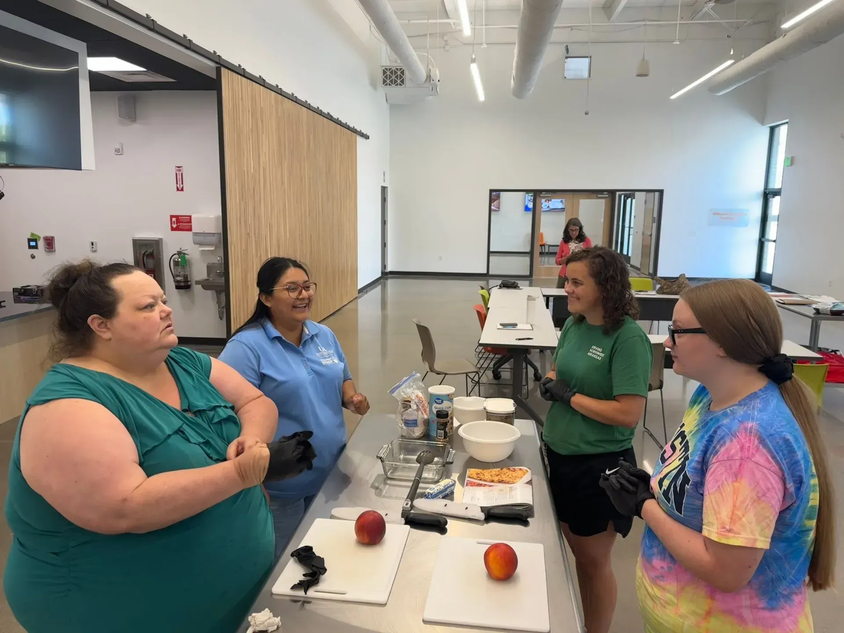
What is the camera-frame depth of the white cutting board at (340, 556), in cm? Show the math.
Edges: (271, 591), (409, 527)
True size across the line of sight: about 37.0 cm
Apparent size = sqrt((409 - 271)^2 + (591 - 527)^2) = 152 px
Focal length: about 560 px
Distance from the camera = focal length * true size / apparent size = 560 * 37.0 / 152 = 136.3 cm
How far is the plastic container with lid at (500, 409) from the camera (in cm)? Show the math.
Edges: (484, 409), (515, 409)
True size across the line of sight: about 12.2 cm
Apparent size = 515 - 484 = 31 px
Distance from the camera = focal length * true size / apparent size = 560 * 12.2 / 31 = 220.4 cm
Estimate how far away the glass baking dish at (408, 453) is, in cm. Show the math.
Edges: (376, 457), (453, 461)
True size across the line of sight: about 26.2 cm
Apparent size = sqrt((453 - 376)^2 + (461 - 457)^2) = 77 px
Distance from the camera = focal length * true size / apparent size = 560 * 26.2 / 77 = 190.5 cm
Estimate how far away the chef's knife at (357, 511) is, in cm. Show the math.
Edges: (330, 512), (401, 517)
True size across the line of sight: about 20.1 cm
Apparent size = sqrt((401 - 330)^2 + (517 - 512)^2) = 71 px
Distance from the camera = focal length * true size / apparent size = 560 * 20.1 / 71 = 158.5 cm
